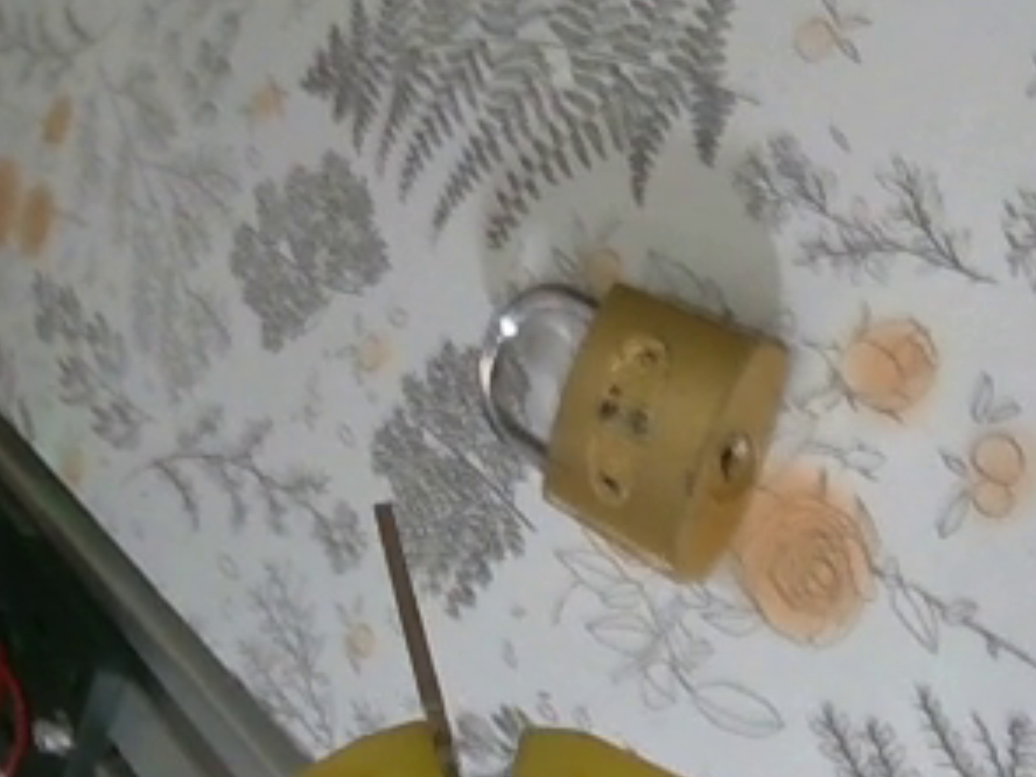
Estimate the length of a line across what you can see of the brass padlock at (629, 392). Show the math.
Real size: about 4.7 cm
Opposite edges: (581, 520), (665, 297)
Apparent size = sqrt((665 - 581)^2 + (520 - 297)^2) = 238 px
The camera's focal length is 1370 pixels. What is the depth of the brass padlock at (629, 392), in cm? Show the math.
Depth = focal length * real size / apparent size = 1370 * 4.7 / 238 = 27.1 cm
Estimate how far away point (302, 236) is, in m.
0.384
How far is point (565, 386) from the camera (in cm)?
27.5
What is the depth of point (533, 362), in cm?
30.9
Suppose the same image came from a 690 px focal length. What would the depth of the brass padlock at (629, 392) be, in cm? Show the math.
Depth = focal length * real size / apparent size = 690 * 4.7 / 238 = 13.6 cm
